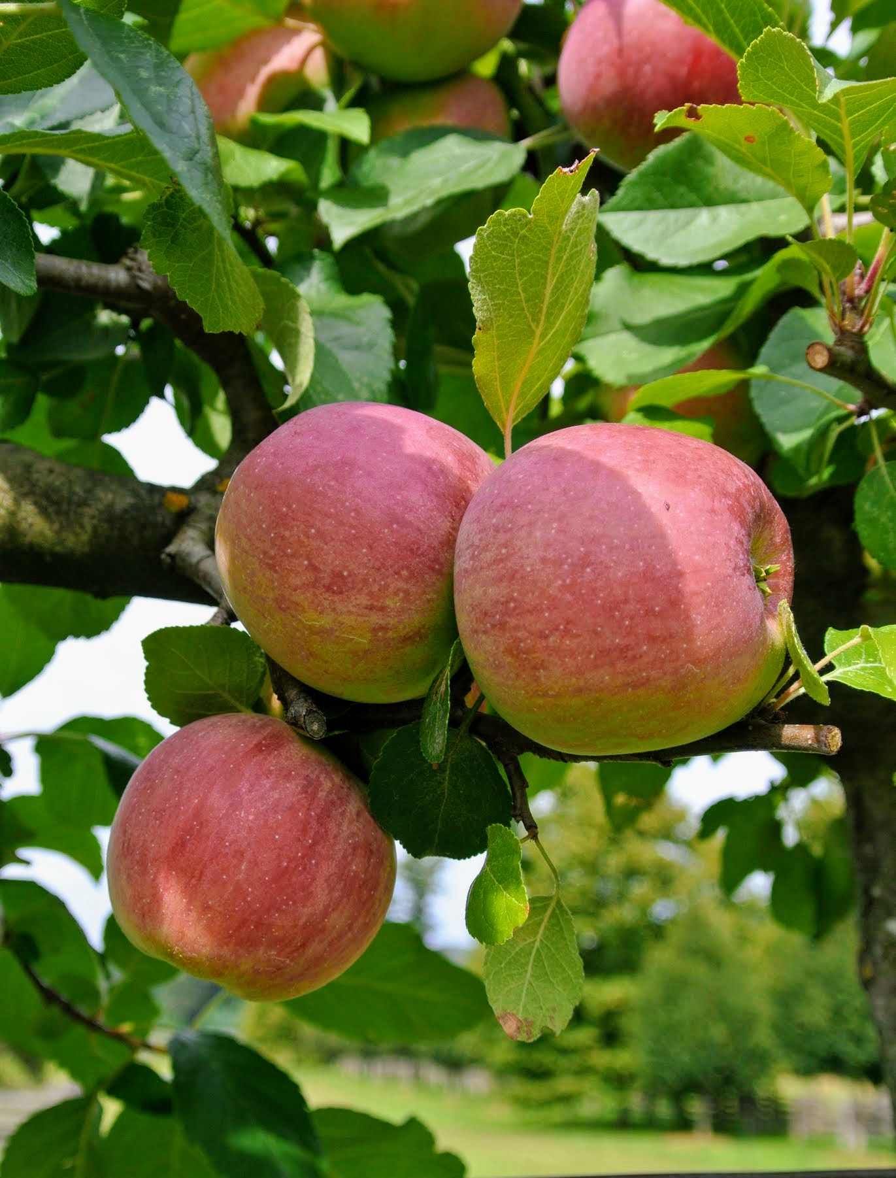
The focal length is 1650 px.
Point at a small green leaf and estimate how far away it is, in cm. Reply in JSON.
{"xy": [531, 292], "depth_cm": 37.3}
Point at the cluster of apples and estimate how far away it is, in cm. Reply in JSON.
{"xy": [381, 610], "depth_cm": 36.5}
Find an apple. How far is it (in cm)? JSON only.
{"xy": [622, 589], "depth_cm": 33.6}
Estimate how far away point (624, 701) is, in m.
0.337
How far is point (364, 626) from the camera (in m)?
0.365
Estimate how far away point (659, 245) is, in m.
0.497
